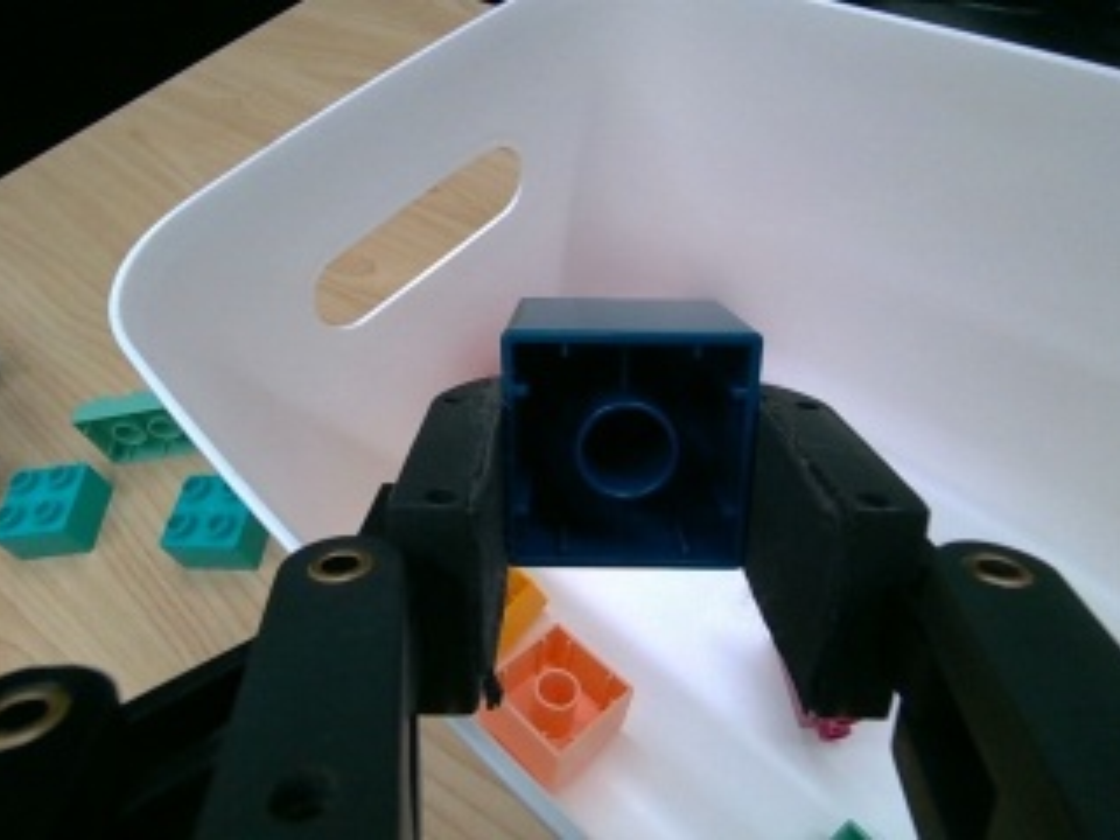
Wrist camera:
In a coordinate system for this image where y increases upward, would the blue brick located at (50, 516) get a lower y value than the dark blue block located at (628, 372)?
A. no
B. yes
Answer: B
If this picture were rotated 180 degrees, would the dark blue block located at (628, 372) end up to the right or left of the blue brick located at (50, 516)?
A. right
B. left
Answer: B
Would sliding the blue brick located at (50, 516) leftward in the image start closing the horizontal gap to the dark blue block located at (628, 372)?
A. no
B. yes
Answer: A
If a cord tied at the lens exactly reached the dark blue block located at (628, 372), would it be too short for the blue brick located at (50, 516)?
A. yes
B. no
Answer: A
